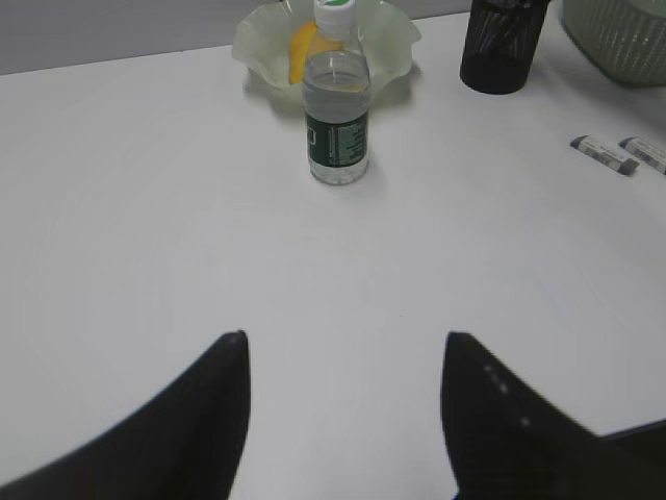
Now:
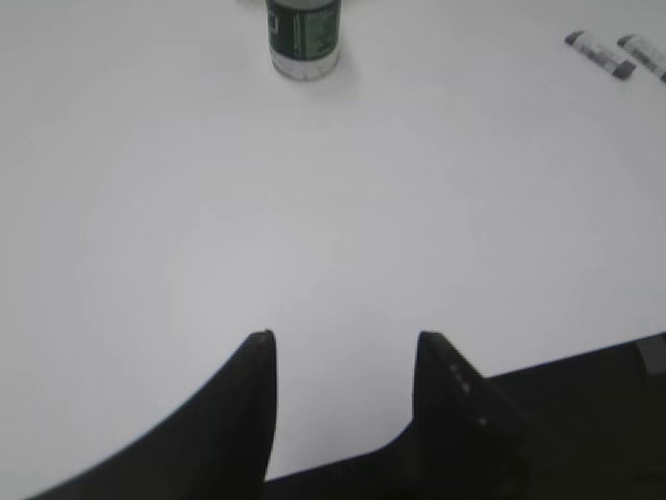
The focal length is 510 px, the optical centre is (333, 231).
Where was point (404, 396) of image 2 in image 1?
[442, 466]
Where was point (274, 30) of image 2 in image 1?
[312, 143]
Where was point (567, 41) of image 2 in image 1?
[572, 144]
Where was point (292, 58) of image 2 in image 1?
[328, 166]
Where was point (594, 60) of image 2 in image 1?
[599, 160]
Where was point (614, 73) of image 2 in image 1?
[619, 170]
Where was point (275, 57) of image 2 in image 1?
[312, 166]
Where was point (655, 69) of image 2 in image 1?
[657, 166]
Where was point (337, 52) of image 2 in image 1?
[367, 159]
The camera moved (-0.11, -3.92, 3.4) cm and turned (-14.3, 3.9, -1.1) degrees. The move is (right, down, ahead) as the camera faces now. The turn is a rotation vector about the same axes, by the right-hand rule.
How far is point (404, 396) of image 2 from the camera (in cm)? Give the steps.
In image 1: (442, 466)
Lens distortion: small
Without the rotation = (442, 466) rotated by (14.3, -3.9, 1.1) degrees = (396, 325)
Shift in y = 325 - 396 = -71 px
Pixels from centre = 325 - 231 = 94 px
Depth = (focal length * move down - pixels from centre * move ahead) / shift = (510 * (-3.92) - 94 * 3.4) / (-71) = (-1999.2 - 319.6) / (-71) = -2318.8 / (-71) = 32.7 cm
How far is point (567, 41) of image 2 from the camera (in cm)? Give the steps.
In image 1: (572, 144)
Lens distortion: small
Without the rotation = (572, 144) rotated by (14.3, -3.9, 1.1) degrees = (550, 14)
Shift in y = 14 - 41 = -27 px
Pixels from centre = 14 - 231 = -217 px
Depth = (focal length * move down - pixels from centre * move ahead) / shift = (510 * (-3.92) - (-217) * 3.4) / (-27) = (-1999.2 - (-737.8)) / (-27) = -1261.4 / (-27) = 46.7 cm
